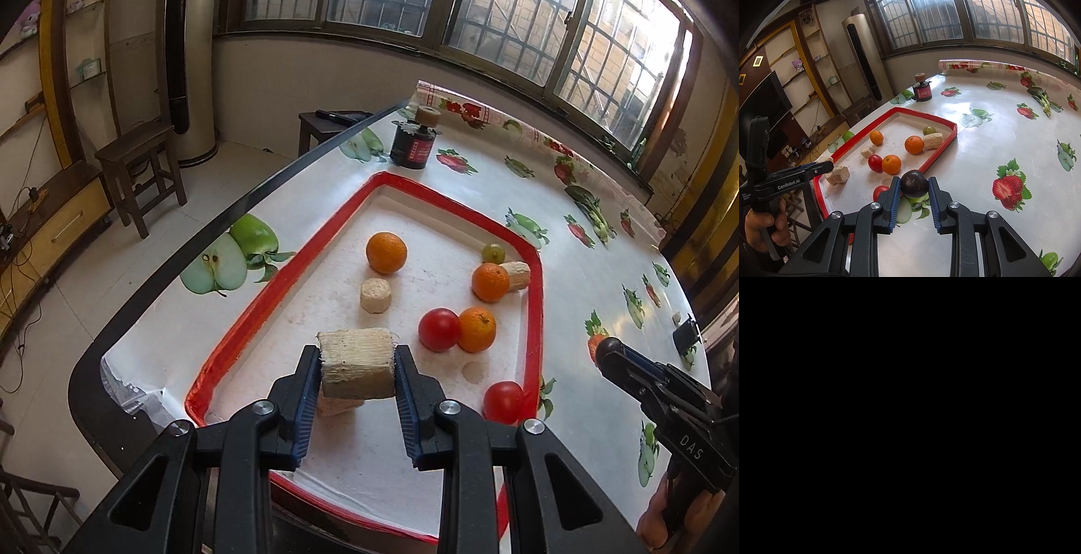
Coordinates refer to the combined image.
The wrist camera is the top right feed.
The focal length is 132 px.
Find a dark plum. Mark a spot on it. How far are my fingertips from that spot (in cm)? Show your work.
Where the fingertips would meet: at (914, 182), depth ≈ 12.9 cm
Dark plum: at (914, 186), depth ≈ 10.6 cm
Ahead = object depth - fingertip depth = 10.6 - 12.9 = -2.3 cm
Right of the fingertips ≈ 0.0 cm
Down from the fingertips ≈ -0.3 cm
Total distance = sqrt(ahead^2 + right^2 + down^2) = sqrt((-2.3)^2 + 0.0^2 + (-0.3)^2) = 2.3 cm
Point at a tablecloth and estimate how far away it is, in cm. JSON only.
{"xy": [985, 149], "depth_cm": 22.5}
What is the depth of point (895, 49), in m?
1.698
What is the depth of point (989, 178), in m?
0.184
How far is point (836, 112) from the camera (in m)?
1.784
